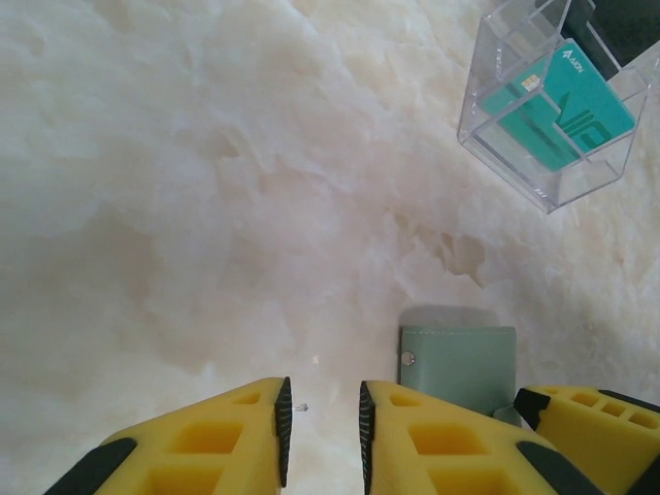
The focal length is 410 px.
[request] How much distance separates the camera from the point at (160,149) in cm?
[reply] The point at (160,149) lies at roughly 14.4 centimetres from the camera.
[request] How far is the point at (238,327) from me, looking through this camera in cm?
[reply] The estimated depth of the point at (238,327) from the camera is 15.5 centimetres.
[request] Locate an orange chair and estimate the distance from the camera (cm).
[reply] No orange chair in view, so I can't say.
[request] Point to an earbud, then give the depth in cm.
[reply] There isn't an earbud in this view.
